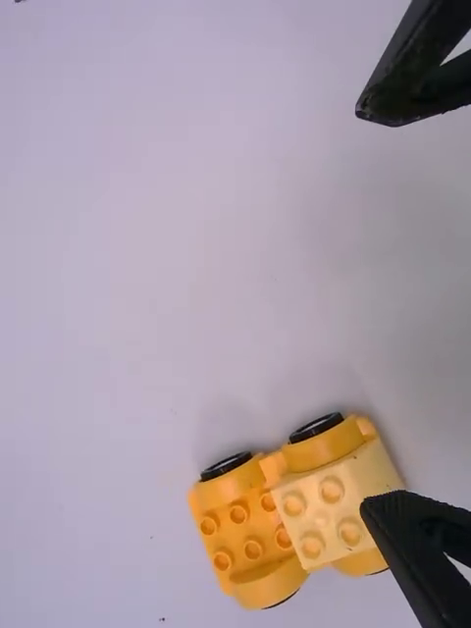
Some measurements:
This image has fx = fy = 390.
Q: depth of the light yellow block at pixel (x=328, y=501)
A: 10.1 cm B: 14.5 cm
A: B
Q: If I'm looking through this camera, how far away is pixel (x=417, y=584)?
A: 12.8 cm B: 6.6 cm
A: B
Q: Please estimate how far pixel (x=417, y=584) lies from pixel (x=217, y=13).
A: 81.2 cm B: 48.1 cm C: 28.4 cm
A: C
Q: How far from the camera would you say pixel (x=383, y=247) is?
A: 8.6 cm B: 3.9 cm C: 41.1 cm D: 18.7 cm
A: D
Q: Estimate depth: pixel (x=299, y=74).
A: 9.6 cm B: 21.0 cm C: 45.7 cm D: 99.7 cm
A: B
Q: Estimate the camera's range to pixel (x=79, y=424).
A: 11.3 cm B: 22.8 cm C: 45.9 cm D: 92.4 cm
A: B
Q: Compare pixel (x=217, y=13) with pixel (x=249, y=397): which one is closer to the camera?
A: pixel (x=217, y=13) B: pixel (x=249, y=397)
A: B
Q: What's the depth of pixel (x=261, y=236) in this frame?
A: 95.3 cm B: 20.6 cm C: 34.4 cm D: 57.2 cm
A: B
